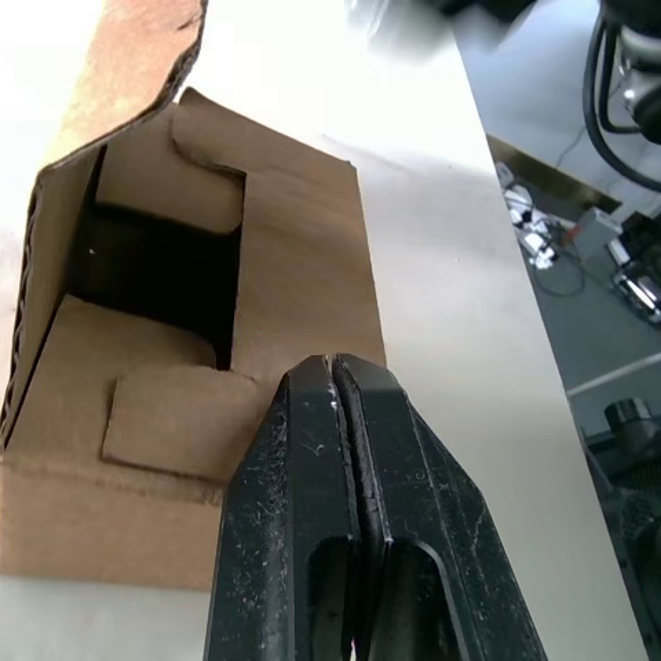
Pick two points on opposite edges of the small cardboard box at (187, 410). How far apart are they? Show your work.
Real span ≈ 12.3 cm
Edges: (162, 585), (231, 112)
Span in the image = √((231 - 162)² + (585 - 112)²) = 478 px
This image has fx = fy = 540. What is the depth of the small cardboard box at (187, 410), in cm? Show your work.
Depth = focal length · real span / span in the image = 540 · 12.3 / 478 = 13.9 cm
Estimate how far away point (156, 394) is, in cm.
9.6
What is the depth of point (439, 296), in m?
0.237
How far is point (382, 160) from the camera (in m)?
0.288
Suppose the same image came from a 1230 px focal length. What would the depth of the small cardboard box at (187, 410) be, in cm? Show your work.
Depth = focal length · real span / span in the image = 1230 · 12.3 / 478 = 31.7 cm
